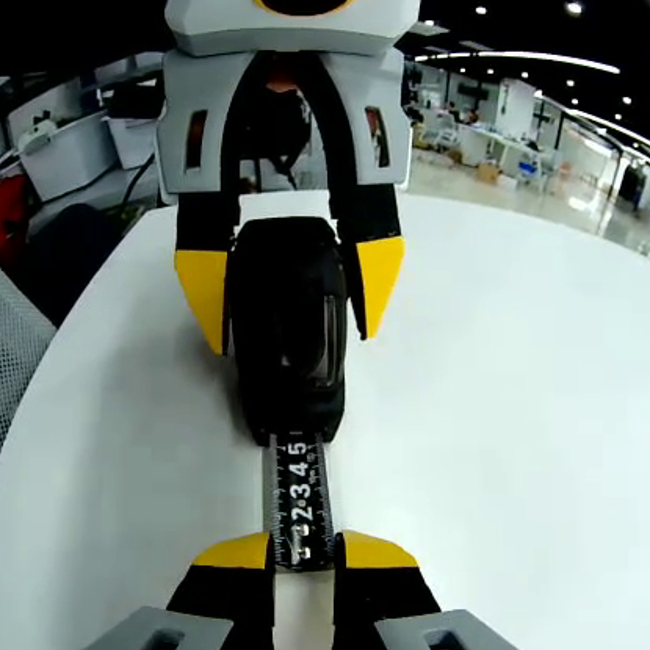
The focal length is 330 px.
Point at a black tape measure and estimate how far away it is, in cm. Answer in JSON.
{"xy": [299, 522], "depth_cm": 11.8}
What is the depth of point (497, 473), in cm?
14.3
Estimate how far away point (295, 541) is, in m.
0.113
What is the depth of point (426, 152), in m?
3.544
